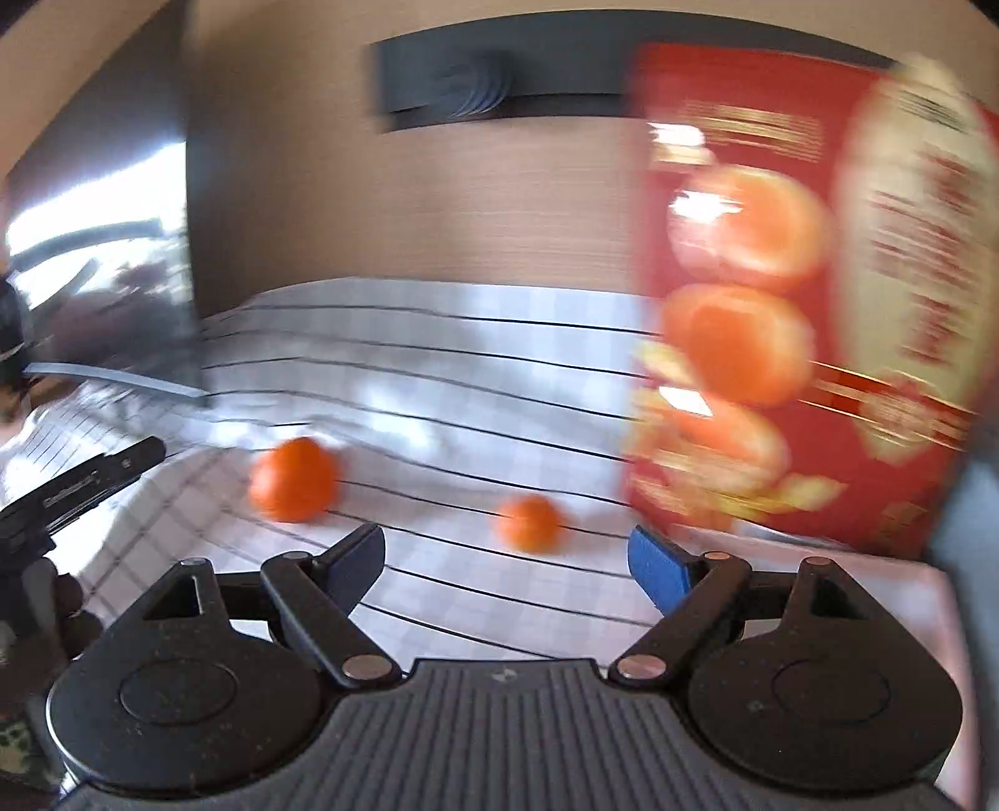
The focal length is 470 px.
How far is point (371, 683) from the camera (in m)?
0.053
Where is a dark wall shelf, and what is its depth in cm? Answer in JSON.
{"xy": [500, 82], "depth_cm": 26.4}
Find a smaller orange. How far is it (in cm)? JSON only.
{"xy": [529, 523], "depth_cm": 31.3}
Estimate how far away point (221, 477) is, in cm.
39.0
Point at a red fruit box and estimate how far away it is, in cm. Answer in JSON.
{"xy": [806, 300], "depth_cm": 20.3}
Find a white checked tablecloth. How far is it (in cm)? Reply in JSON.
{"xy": [475, 375], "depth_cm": 39.9}
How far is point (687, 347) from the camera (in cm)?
26.8
